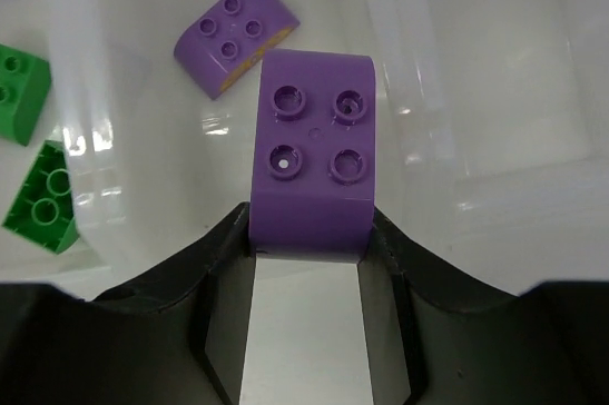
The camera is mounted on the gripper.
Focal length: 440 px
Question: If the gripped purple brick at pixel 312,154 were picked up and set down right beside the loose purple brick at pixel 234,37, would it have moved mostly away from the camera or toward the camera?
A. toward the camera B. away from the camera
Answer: B.

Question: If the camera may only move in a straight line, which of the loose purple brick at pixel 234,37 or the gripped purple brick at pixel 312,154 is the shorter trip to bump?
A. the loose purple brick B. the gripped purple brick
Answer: B.

